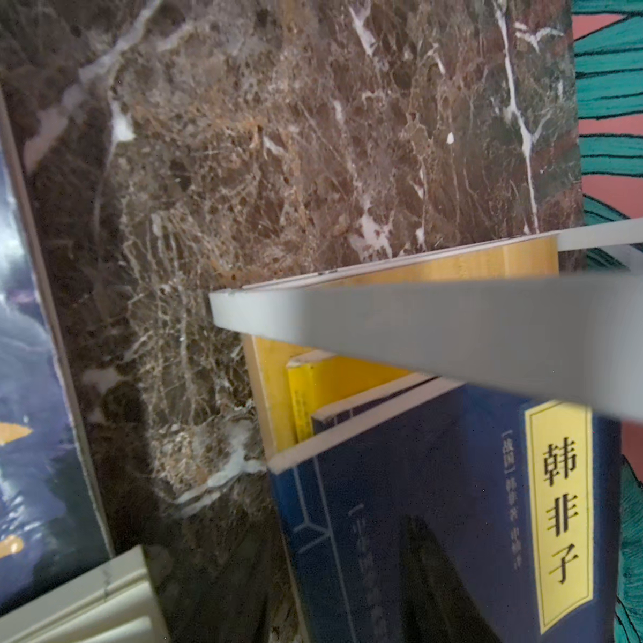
Input: Sweeping a sheet leftward across the whole view, which ends up covered first: the yellow book at [326, 376] or the yellow label at [559, 523]?
Output: the yellow label
Input: A curtain drawn sideways across the camera's view hides the yellow book at [326, 376] sooner than the navy labelled book at [448, 503]. Was it drawn from the left or right?
Output: left
Input: If the navy labelled book at [448, 503] is handed over to where the yellow label at [559, 523] sits, which way does it travel in the image, left or right?
Output: right
